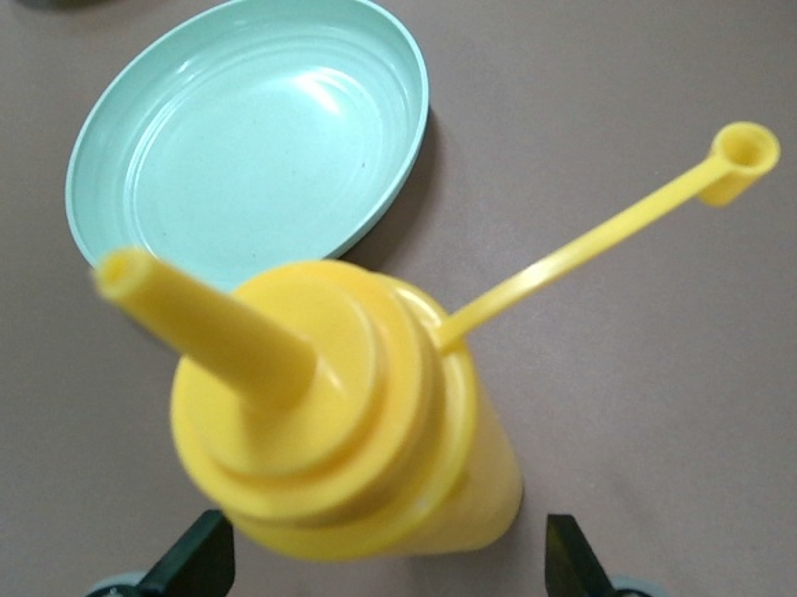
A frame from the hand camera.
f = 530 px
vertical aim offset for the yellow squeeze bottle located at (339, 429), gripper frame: Up 5.9cm.
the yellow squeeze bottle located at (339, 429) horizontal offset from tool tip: Left 0.1cm.
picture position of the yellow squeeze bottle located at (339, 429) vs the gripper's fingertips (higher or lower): Higher.
